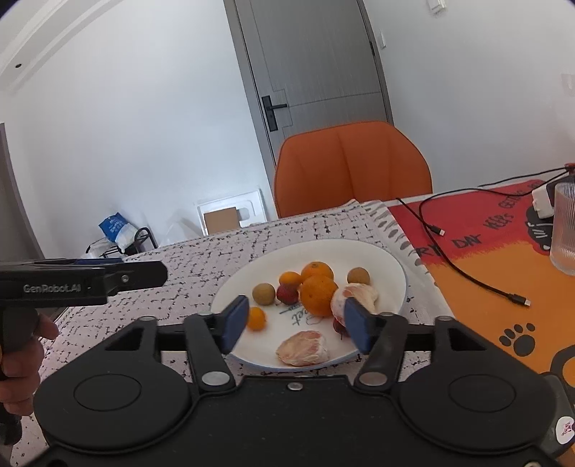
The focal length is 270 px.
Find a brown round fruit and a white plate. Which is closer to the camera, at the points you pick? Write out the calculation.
Brown round fruit: pixel (264, 292), depth ≈ 30.3 cm
White plate: pixel (254, 349), depth ≈ 23.7 cm
Compare the depths: 23.7 < 30.3
Closer to the camera: white plate
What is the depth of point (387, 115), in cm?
155.5
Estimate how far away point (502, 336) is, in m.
0.183
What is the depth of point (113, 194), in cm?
176.0
